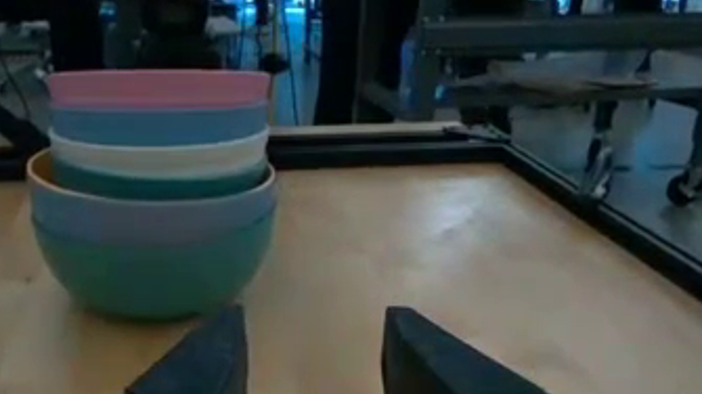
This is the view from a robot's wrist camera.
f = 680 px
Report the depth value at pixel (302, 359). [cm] Pixel (302, 359) sits about 41 centimetres away.
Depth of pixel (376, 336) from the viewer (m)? The camera is 0.45 metres from pixel (376, 336).
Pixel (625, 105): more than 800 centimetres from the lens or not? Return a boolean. false
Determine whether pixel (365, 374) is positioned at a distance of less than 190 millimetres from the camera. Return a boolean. false
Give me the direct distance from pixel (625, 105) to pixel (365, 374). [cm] Close to 357 centimetres.
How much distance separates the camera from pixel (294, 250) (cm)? 56 centimetres from the camera.
